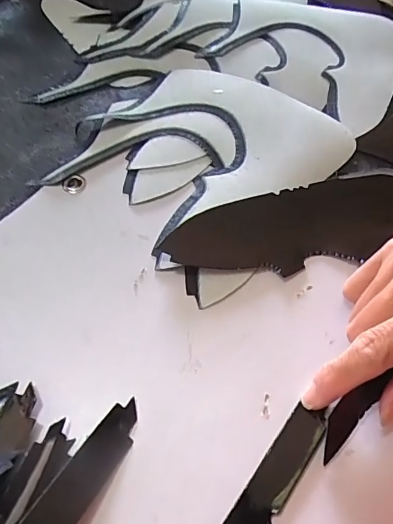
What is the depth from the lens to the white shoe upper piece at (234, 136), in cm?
31.7
